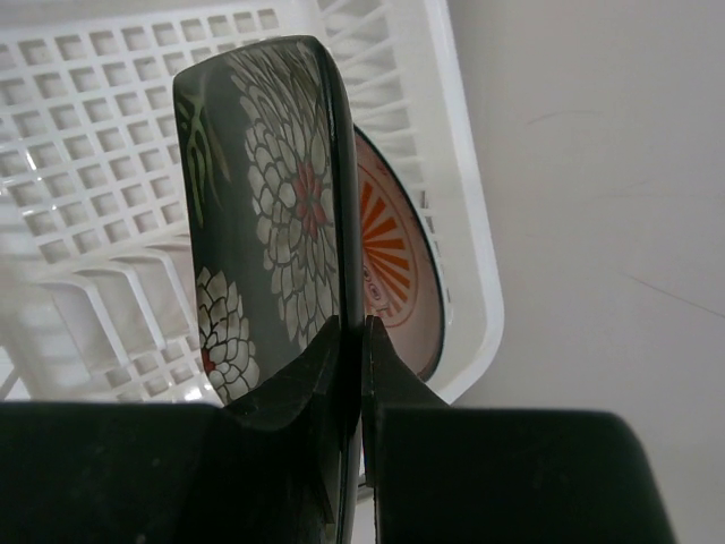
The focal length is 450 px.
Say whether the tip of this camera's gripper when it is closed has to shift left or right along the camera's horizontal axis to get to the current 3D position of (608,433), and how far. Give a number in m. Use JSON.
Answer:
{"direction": "right", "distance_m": 0.024}

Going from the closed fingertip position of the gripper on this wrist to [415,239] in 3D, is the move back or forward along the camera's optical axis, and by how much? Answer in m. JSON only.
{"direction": "forward", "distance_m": 0.096}

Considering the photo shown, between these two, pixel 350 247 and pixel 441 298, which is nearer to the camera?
pixel 350 247

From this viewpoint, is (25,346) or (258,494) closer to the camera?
(258,494)

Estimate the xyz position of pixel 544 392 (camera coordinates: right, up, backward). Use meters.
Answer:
(0.156, -0.112, -0.401)

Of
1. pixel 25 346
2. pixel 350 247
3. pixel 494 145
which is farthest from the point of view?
pixel 494 145

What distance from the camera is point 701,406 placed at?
11.47 inches

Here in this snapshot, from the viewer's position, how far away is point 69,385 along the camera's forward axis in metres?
0.27

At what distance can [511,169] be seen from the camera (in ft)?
1.39

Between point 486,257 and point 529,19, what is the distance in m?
0.24

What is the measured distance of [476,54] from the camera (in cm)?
45.5

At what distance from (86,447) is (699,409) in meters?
0.36

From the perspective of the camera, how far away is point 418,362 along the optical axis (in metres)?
0.27

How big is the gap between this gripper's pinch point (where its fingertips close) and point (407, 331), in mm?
146

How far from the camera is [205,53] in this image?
32.9 cm

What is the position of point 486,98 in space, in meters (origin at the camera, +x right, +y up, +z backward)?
(0.115, 0.172, -0.445)

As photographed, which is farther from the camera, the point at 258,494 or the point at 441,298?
the point at 441,298

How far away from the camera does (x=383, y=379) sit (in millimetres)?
90

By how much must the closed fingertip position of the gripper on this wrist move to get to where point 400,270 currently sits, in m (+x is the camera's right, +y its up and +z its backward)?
(0.023, 0.018, -0.127)

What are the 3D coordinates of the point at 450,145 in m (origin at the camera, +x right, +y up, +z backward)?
(0.052, 0.082, -0.296)

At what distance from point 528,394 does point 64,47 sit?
45.5 centimetres

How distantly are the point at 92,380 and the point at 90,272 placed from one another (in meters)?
0.08

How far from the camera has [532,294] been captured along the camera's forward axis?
16.07 inches

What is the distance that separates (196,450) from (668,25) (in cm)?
38.5

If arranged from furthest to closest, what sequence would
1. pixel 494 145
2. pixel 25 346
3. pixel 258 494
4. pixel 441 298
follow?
1. pixel 494 145
2. pixel 25 346
3. pixel 441 298
4. pixel 258 494

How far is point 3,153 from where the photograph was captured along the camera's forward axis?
27.5 centimetres

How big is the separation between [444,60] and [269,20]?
0.16m
